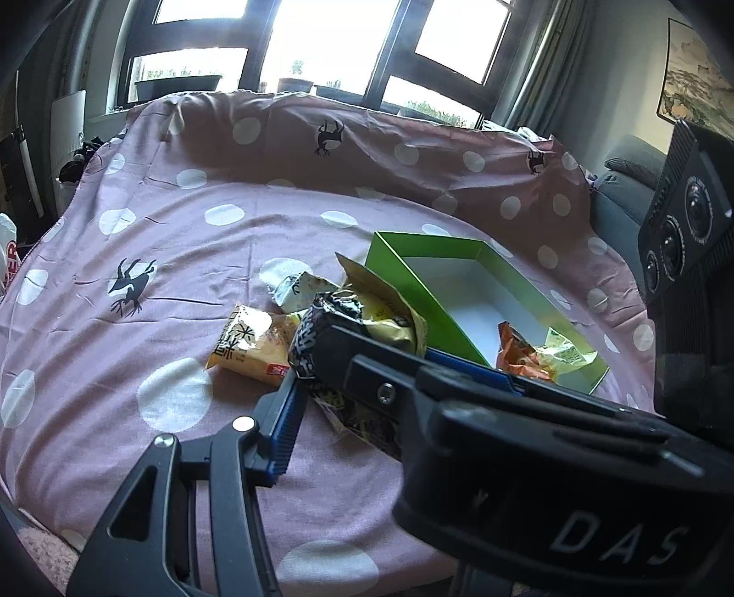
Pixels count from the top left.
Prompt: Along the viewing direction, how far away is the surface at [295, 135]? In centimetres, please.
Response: roughly 54.8 centimetres

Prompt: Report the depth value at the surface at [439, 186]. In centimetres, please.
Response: roughly 64.9 centimetres

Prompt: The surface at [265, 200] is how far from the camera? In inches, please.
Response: roughly 18.3 inches

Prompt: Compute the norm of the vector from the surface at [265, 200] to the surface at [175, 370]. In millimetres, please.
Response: roughly 365 millimetres

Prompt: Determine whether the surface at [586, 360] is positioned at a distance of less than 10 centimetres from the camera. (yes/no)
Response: no

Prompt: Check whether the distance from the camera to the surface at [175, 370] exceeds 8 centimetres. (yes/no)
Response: yes

